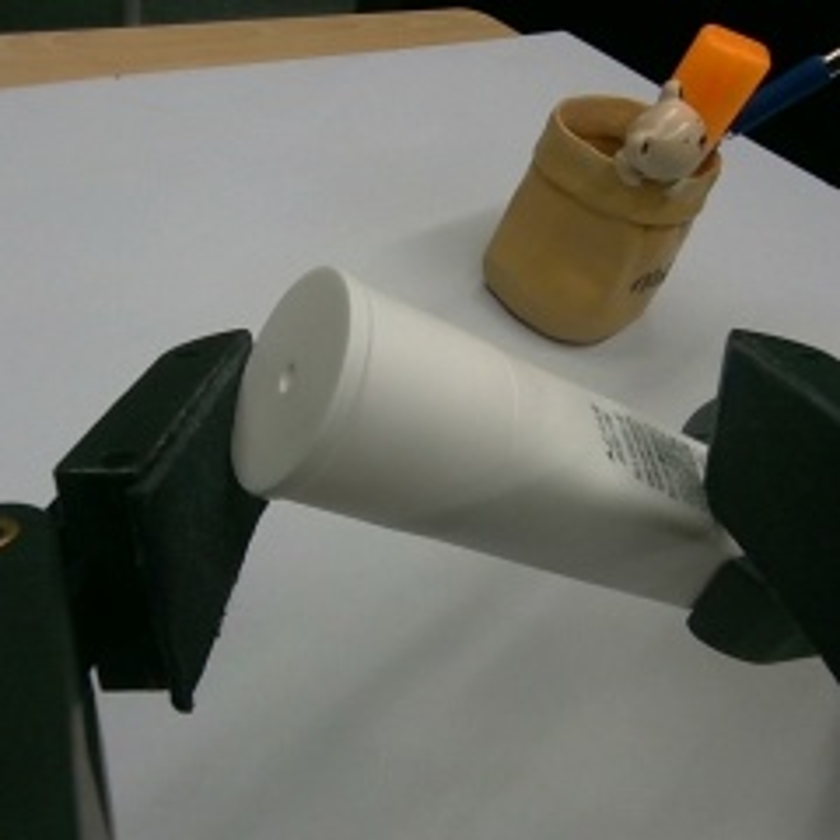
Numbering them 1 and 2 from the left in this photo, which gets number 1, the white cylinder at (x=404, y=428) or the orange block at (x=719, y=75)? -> the white cylinder
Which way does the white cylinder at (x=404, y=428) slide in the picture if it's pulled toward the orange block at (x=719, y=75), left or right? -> right
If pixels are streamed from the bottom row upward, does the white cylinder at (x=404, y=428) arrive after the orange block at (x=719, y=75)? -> no
